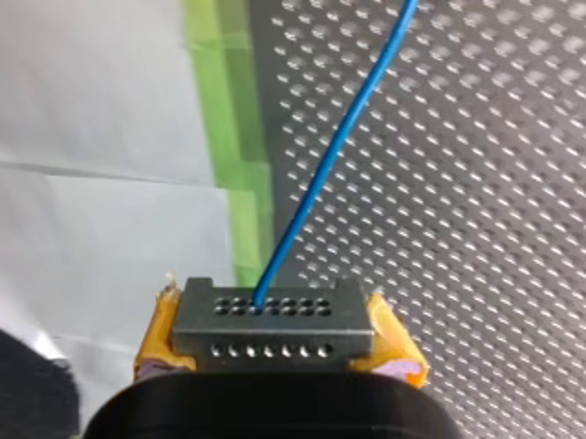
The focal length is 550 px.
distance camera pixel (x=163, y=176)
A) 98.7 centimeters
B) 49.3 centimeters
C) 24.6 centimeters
B) 49.3 centimeters
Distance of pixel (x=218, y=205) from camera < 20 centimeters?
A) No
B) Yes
A) No
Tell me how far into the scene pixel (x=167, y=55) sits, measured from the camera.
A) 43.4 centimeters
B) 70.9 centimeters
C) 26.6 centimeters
A) 43.4 centimeters
